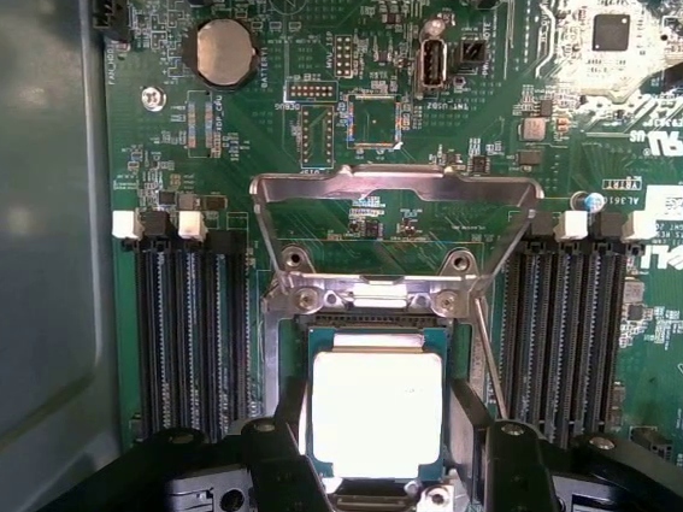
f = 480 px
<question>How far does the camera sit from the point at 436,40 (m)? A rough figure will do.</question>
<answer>Looks like 0.14 m.</answer>
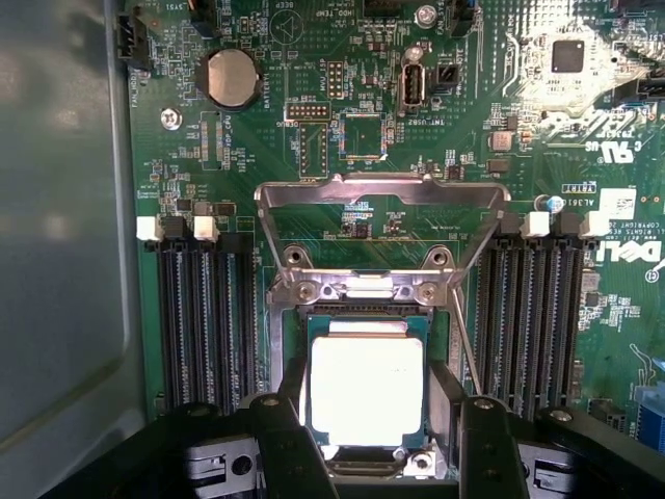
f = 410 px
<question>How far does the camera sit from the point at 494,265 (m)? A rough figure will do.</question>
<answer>Looks like 0.15 m.</answer>
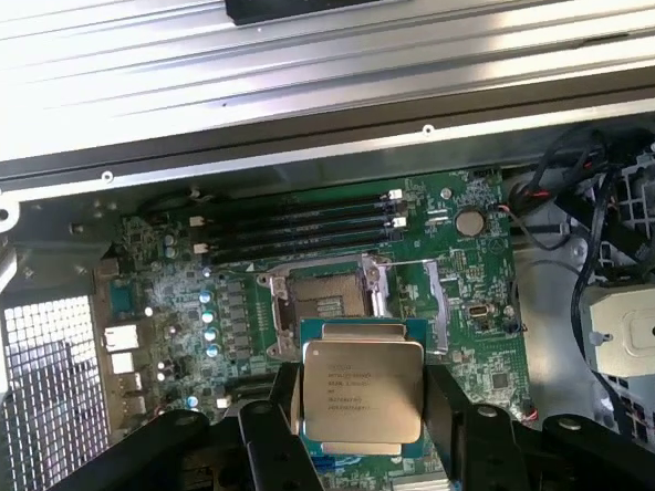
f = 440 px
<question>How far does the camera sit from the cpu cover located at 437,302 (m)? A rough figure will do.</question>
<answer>Looks like 0.33 m.</answer>
